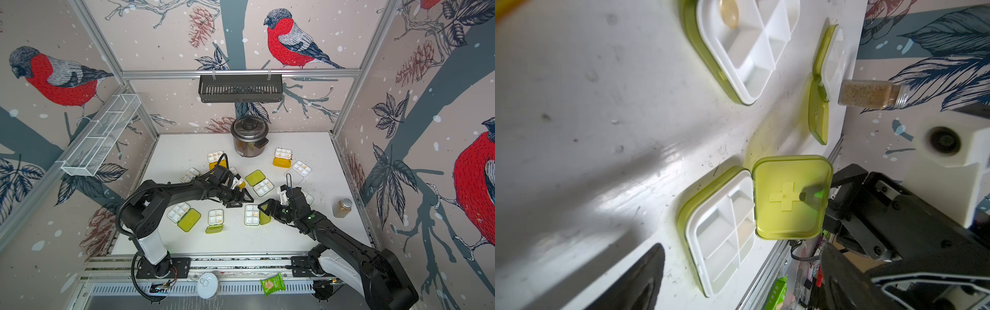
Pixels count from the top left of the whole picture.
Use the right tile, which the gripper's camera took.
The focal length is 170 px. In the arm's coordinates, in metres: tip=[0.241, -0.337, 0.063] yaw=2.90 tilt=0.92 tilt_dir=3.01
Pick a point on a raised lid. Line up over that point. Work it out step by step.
Raised lid: pixel (791, 196)
Going straight down, the gripper lands at: (688, 212)
Offset right in the picture ≈ 0.080 m
Offset up in the picture ≈ -0.014 m, ignoring height (the point only appears above the landing spot because of the viewpoint)
Picture right, in the arm's axes = (cos(yaw), sin(yaw)) = (cos(2.90), sin(2.90)) = (-0.971, 0.239)
Picture up, in the arm's axes = (-sin(yaw), cos(yaw)) = (-0.239, -0.971)
Move = offset right · picture right + offset up · picture up = 0.080 · (-0.971, 0.239) + (-0.014) · (-0.239, -0.971) = (-0.074, 0.033) m
Goal = tip + move = (0.241, -0.337) + (-0.074, 0.033) = (0.167, -0.304) m
Length of the move = √((-0.074)² + 0.033²) = 0.081 m
Lined up to begin with (within 0.02 m)? 0.081 ≥ 0.02, so no
